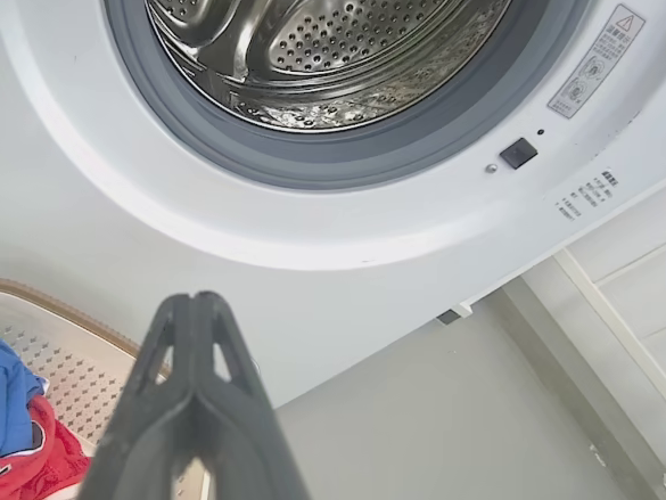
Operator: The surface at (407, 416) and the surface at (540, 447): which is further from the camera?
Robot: the surface at (540, 447)
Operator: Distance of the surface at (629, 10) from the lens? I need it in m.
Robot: approximately 0.449 m
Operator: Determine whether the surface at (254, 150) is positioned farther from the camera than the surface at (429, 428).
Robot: no
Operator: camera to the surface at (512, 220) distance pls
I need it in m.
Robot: approximately 0.539 m
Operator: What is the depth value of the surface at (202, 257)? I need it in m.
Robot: approximately 0.536 m
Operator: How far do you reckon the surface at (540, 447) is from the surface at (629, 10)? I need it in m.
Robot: approximately 1.260 m
